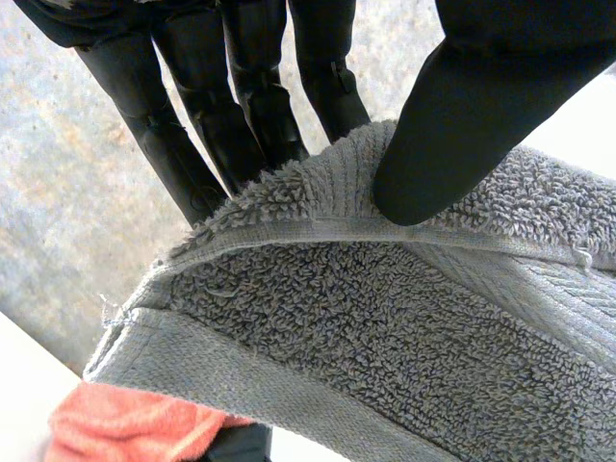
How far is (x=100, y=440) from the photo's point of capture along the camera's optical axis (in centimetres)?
39.0

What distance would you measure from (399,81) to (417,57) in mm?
57

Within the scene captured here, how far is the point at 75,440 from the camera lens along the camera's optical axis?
399 mm

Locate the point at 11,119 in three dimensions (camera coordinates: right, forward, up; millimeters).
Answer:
(-466, 586, 179)

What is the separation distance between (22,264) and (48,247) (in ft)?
0.178

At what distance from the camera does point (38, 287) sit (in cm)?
66.4

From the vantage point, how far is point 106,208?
25.33 inches

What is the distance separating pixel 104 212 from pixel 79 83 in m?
0.207

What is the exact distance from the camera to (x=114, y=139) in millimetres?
616

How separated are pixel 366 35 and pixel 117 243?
1.958ft

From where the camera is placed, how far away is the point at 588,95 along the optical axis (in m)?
0.609

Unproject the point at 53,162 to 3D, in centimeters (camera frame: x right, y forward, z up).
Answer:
(-41.8, 61.2, 11.8)

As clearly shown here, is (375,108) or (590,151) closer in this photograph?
(590,151)

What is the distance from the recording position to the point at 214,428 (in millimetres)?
374

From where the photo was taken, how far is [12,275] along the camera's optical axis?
2.137 feet

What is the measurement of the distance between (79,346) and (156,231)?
275 mm

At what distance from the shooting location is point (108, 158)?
2.044ft

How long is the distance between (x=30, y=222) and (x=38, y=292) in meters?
0.127

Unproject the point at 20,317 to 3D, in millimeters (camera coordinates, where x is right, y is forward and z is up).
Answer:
(-518, 673, -149)
